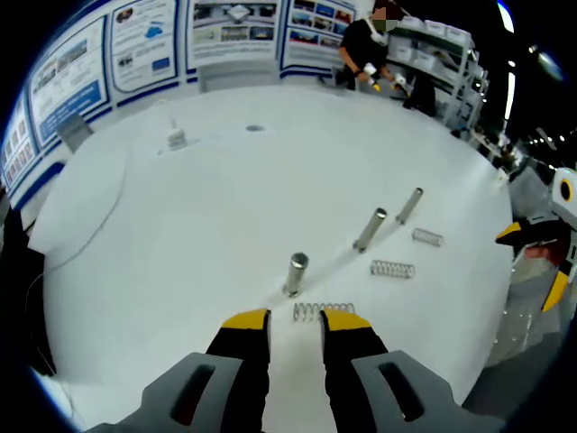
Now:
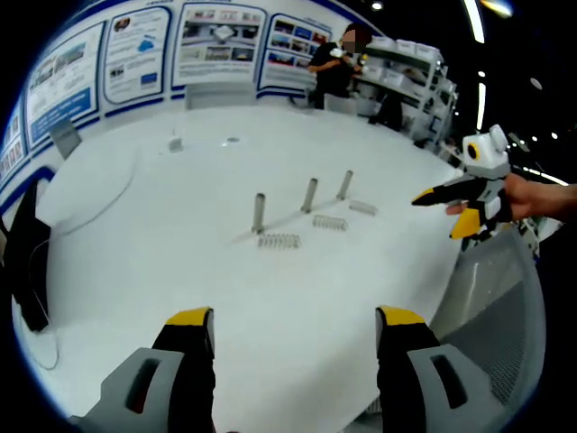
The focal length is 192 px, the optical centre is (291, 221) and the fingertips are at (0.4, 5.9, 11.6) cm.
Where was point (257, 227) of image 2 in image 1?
[291, 288]
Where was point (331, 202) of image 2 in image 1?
[389, 229]
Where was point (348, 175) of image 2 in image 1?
[416, 195]
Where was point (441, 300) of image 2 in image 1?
[487, 357]
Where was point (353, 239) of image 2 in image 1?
[420, 293]
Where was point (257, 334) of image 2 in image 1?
out of view
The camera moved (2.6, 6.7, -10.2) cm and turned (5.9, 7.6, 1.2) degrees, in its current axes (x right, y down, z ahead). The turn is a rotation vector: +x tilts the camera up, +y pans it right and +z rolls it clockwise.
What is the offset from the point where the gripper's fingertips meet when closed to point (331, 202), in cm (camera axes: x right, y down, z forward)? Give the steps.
Same point in image 1: (389, 229)
Lens distortion: small
Without the rotation = (389, 229) rotated by (-5.9, -7.6, -1.2) degrees = (360, 246)
Shift in y = 246 - 202 = 44 px
Pixels from centre = 246 - 221 = 25 px
Depth = (focal length * move down - pixels from centre * move ahead) / shift = (192 * 6.7 - 25 * (-10.2)) / 44 = (1286.4 - (-255)) / 44 = 1541.4 / 44 = 35.0 cm
Right of the camera = (x - centre x) * depth / focal length = (331 - 291) * 35.0 / 192 = 7.3 cm
Down from the camera = (y - centre y) * depth / focal length = (202 - 221) * 35.0 / 192 = -3.5 cm
Offset = (right, down, depth) - fingertips = (7.3, -3.5, 35.0) - (0.4, 5.9, 11.6) = (6.9, -9.4, 23.4) cm
Between the fingers? no
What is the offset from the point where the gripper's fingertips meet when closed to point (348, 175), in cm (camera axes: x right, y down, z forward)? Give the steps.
Same point in image 1: (416, 195)
Lens distortion: large, but it has little effect on this depth
Without the rotation = (416, 195) rotated by (-5.9, -7.6, -1.2) degrees = (381, 214)
Shift in y = 214 - 175 = 39 px
Pixels from centre = 214 - 221 = -7 px
Depth = (focal length * move down - pixels from centre * move ahead) / shift = (192 * 6.7 - (-7) * (-10.2)) / 39 = (1286.4 - 71.4) / 39 = 1215 / 39 = 31.2 cm
Right of the camera: about 9.7 cm
Down from the camera: about -7.8 cm
Offset = (right, down, depth) - fingertips = (9.7, -7.8, 31.2) - (0.4, 5.9, 11.6) = (9.3, -13.7, 19.6) cm
Between the fingers? no
